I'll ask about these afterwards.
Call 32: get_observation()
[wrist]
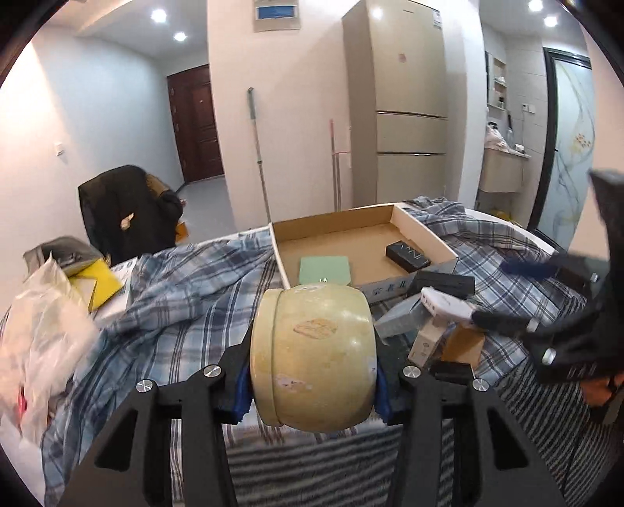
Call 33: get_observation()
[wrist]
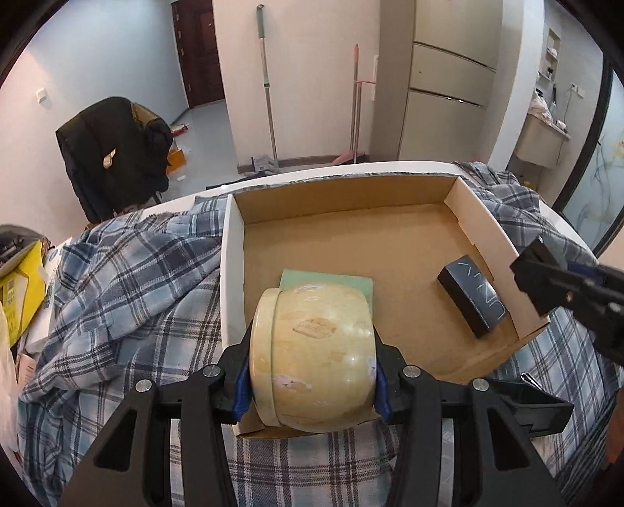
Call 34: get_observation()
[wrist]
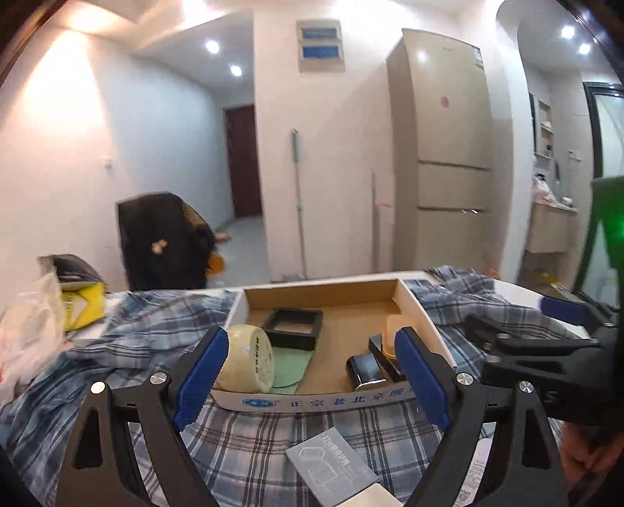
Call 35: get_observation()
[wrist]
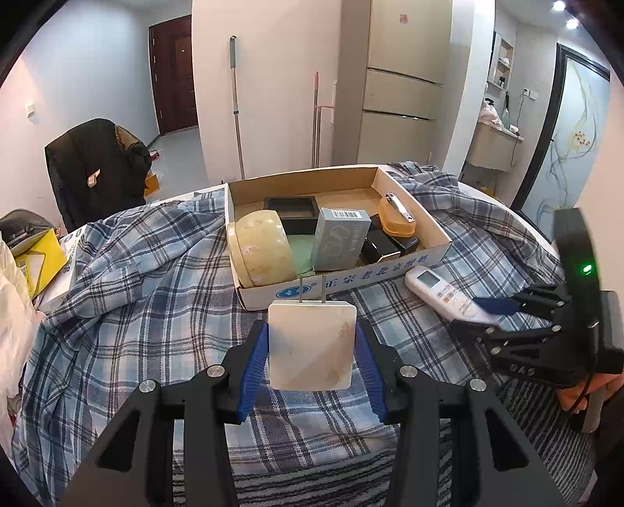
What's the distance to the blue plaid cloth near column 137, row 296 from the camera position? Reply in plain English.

Its depth is about 0.20 m.

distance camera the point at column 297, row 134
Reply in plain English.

Its depth is about 1.50 m.

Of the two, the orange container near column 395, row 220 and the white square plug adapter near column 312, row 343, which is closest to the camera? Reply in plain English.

The closer one is the white square plug adapter.

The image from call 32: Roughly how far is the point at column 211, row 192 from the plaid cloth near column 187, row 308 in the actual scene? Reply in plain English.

~3.39 m

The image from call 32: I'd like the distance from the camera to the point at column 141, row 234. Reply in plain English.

Roughly 1.12 m from the viewpoint.

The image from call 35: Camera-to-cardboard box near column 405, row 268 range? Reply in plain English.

Close to 0.25 m.

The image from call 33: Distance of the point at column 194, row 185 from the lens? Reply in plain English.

Looks like 1.57 m.

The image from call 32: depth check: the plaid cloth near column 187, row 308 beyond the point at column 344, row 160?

no

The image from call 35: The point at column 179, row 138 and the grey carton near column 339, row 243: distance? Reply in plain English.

It comes to 3.83 m.

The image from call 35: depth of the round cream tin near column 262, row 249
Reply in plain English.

0.18 m or so.

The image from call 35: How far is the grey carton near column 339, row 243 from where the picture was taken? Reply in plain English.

I'd estimate 0.23 m.

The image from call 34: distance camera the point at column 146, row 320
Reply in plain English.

About 0.30 m from the camera.

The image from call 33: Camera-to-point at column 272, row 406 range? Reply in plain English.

Estimated at 0.08 m.

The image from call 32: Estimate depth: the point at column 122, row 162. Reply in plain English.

Approximately 1.81 m.

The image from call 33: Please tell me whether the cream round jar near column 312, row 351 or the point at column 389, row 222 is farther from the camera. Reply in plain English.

The more distant is the point at column 389, row 222.

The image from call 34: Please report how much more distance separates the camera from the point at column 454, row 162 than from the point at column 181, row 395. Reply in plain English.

0.98 m.

